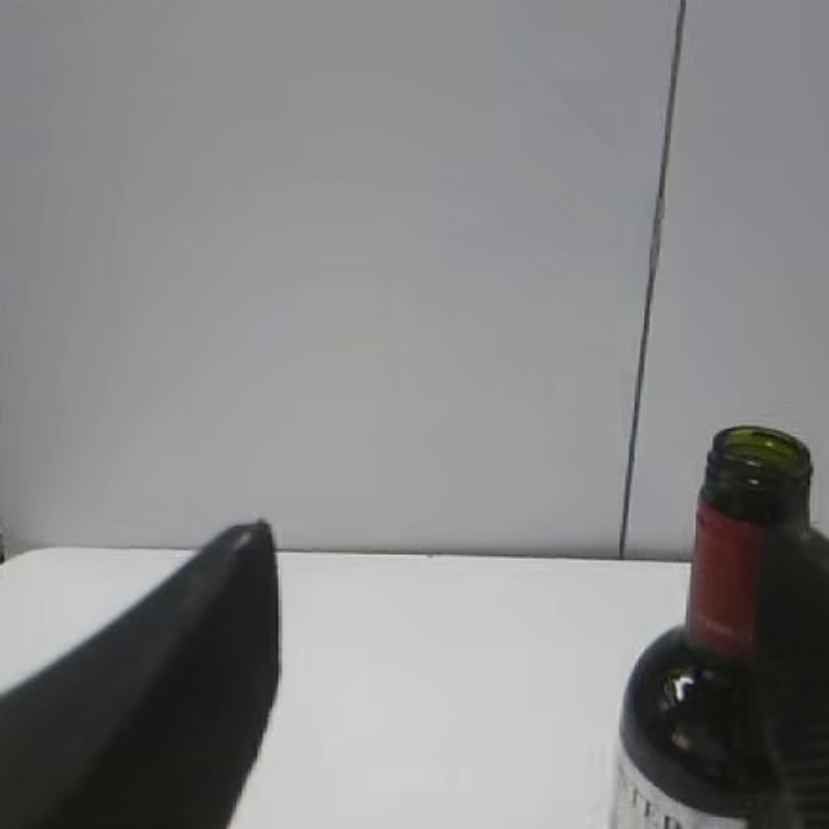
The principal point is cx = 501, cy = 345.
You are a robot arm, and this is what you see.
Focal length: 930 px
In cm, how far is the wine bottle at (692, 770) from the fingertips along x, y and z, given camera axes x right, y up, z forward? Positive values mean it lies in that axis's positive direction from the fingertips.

(5.2, -8.9, 14.8)

